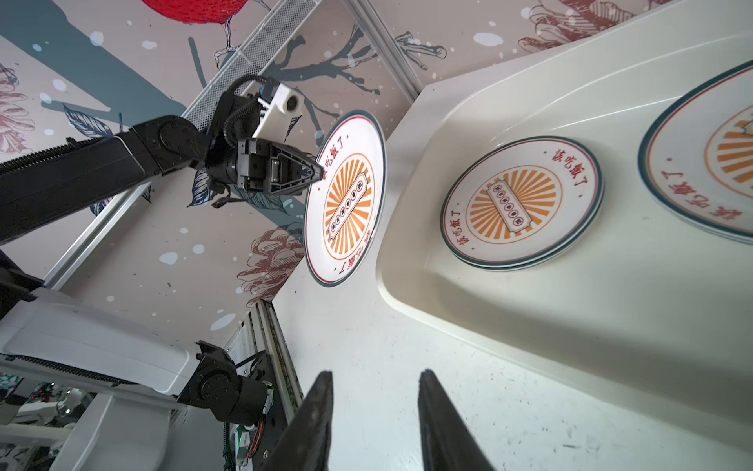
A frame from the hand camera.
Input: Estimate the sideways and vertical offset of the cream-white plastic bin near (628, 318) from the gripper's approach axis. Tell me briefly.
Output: Shift 20.9 cm right and 6.9 cm down.
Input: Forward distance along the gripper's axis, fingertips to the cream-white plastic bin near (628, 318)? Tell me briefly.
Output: Something like 9.9 cm.
